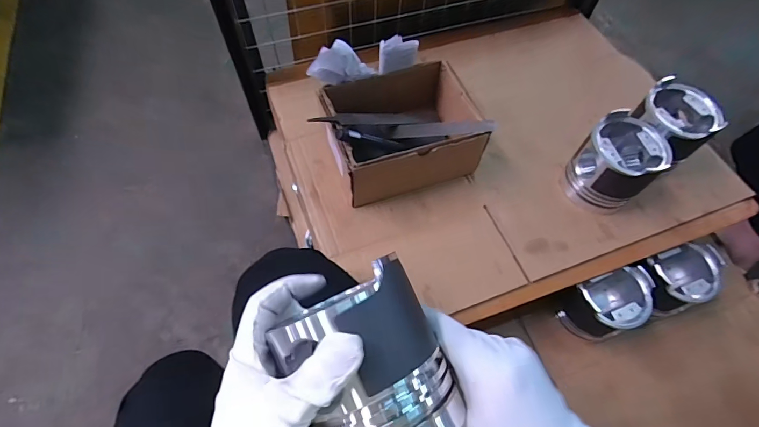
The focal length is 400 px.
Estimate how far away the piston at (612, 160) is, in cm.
54.8
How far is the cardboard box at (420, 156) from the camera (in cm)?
56.3
